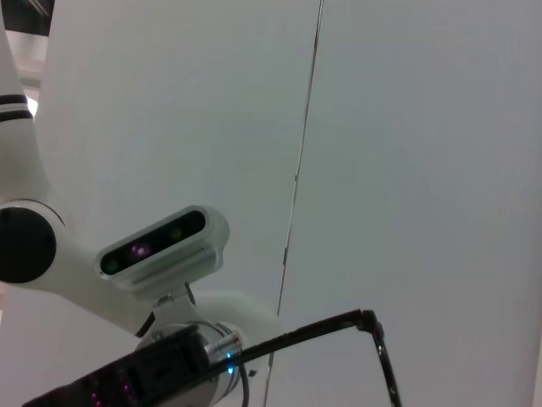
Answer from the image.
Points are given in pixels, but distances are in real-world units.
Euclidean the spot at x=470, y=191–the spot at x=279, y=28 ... 36.2 centimeters.
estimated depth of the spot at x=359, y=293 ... 77.1 centimeters.
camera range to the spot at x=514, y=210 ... 77.8 centimeters.
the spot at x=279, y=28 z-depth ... 78.2 centimeters.
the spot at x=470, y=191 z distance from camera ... 77.6 centimeters.
